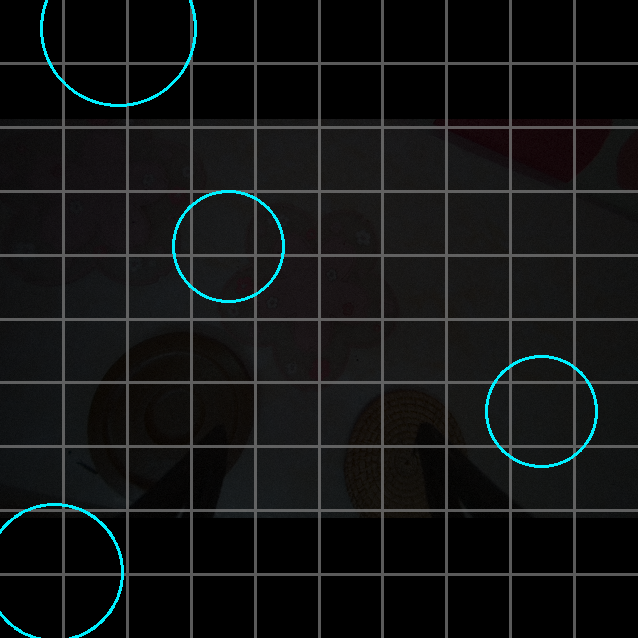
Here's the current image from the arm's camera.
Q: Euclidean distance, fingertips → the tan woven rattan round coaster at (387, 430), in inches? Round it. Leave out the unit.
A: 5
